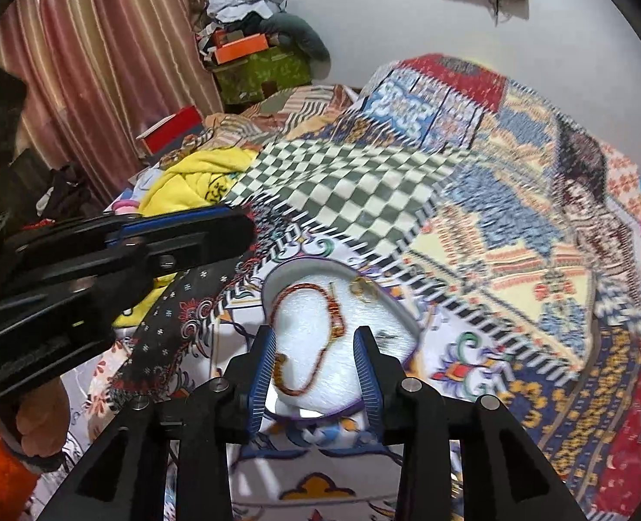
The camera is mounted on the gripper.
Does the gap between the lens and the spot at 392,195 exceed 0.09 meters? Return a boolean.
True
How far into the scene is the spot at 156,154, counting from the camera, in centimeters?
88.5 centimeters.
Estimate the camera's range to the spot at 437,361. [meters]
0.155 meters.
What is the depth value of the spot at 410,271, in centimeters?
18.9 centimeters.
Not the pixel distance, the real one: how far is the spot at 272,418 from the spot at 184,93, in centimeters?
182.7 centimeters.
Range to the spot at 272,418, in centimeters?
14.0 centimeters.
